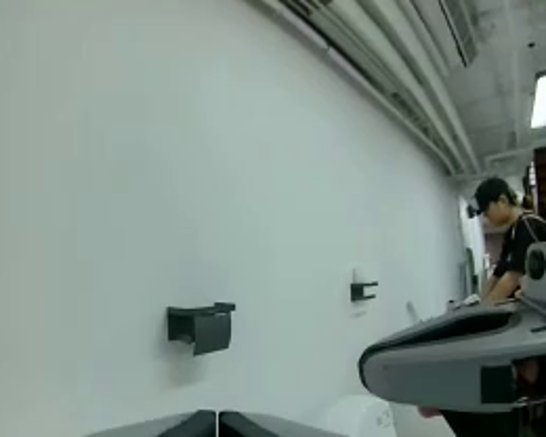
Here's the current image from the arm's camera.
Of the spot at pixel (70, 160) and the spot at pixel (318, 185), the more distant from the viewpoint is the spot at pixel (318, 185).
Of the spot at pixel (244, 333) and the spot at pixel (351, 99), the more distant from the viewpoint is the spot at pixel (351, 99).
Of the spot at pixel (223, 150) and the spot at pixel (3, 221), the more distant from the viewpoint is the spot at pixel (223, 150).
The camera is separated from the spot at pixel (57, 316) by 594mm.
